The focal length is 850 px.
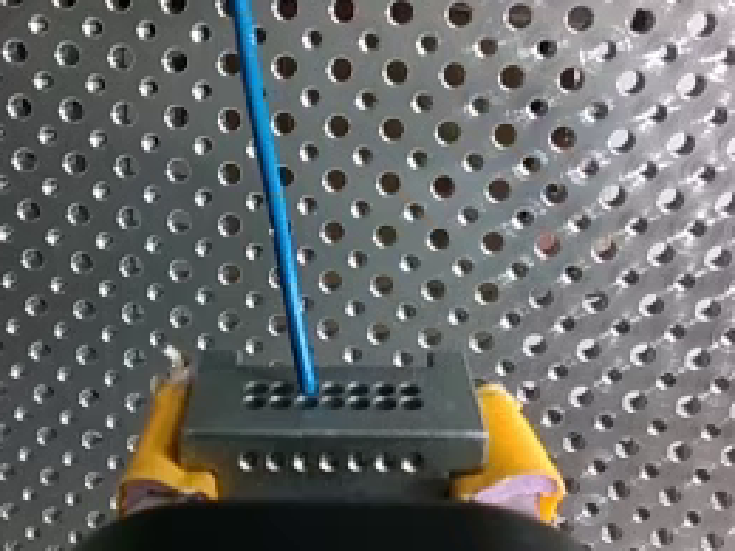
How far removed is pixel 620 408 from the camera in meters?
0.32

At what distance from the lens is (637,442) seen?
1.077 ft

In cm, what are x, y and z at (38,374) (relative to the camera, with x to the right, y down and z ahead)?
(-13.3, 4.0, 33.9)

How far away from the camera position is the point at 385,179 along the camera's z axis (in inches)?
12.23

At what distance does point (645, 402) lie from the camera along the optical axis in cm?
32.3

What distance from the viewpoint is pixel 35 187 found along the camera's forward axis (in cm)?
31.5

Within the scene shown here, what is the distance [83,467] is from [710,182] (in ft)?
0.87

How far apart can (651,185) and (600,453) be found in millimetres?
105

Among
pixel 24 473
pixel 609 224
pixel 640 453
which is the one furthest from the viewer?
pixel 24 473

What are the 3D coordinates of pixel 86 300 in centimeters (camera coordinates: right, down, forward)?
(-11.0, 1.0, 32.9)

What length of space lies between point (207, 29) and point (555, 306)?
0.16 m

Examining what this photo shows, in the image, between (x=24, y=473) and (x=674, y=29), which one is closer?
(x=674, y=29)

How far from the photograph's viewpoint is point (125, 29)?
296 mm

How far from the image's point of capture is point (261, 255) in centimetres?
31.8

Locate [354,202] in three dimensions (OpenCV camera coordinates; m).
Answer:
(-0.005, -0.027, 0.309)

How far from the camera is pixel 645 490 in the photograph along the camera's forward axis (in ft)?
1.09

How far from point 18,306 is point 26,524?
0.10 meters

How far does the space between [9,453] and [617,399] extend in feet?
0.81

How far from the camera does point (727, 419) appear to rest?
0.32m

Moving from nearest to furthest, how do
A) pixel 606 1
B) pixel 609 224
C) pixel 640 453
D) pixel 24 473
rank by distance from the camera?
pixel 606 1, pixel 609 224, pixel 640 453, pixel 24 473

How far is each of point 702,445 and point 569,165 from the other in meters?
0.12

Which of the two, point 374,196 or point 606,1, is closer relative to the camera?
point 606,1
